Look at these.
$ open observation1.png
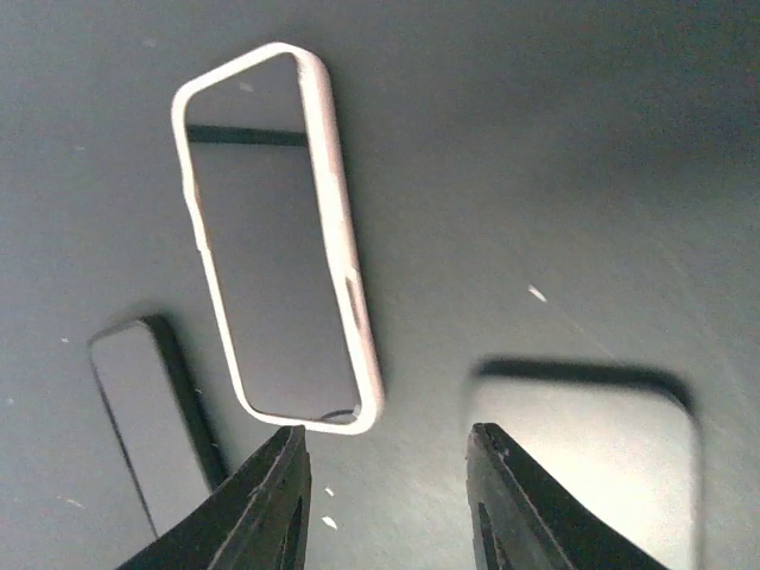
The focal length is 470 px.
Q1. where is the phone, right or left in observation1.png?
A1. left

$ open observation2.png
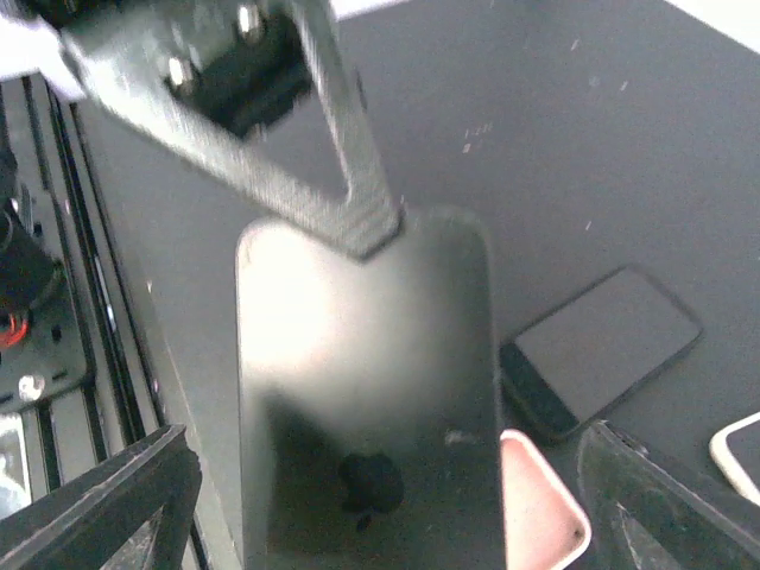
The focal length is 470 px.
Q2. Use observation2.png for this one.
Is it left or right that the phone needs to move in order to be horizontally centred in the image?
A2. left

